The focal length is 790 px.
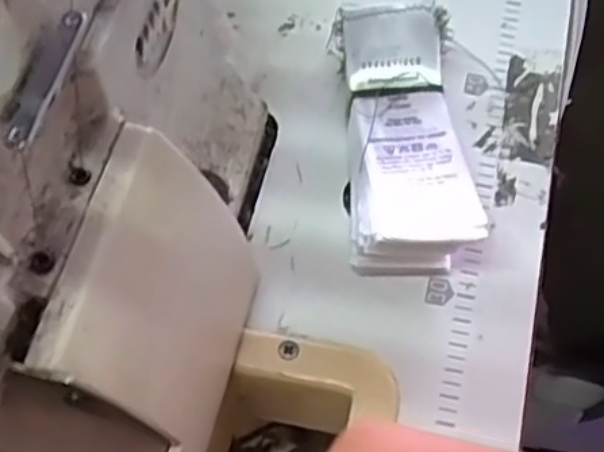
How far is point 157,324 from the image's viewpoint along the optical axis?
0.22 meters

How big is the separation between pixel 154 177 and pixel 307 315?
9.9 cm

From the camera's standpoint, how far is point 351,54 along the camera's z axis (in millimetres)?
315

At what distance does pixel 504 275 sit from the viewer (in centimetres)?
29.8

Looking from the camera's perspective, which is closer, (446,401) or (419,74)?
(446,401)

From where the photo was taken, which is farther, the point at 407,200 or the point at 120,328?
the point at 407,200

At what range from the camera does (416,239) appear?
0.883 feet

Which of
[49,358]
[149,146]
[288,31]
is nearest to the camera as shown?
[49,358]

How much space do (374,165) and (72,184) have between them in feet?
0.40

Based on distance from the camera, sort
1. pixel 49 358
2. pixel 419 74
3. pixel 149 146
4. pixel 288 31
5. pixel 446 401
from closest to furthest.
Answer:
pixel 49 358
pixel 149 146
pixel 446 401
pixel 419 74
pixel 288 31

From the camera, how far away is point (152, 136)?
0.726ft

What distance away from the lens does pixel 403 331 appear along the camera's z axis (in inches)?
11.52

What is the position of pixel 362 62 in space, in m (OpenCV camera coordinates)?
(0.024, -0.064, 0.314)

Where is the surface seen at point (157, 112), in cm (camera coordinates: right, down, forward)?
(-4.5, -3.5, 25.5)

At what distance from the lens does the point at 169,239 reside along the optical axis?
0.23 m

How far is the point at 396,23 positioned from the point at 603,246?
37.4 centimetres

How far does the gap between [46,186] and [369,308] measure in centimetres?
13.3

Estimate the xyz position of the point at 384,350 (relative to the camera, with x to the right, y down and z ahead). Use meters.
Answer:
(0.030, 0.046, 0.289)

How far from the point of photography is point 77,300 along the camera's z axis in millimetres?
198

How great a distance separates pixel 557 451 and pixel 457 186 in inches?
8.83

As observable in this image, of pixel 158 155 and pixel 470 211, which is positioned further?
pixel 470 211

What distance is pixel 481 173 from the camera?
0.32 metres

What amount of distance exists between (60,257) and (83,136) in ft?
0.12
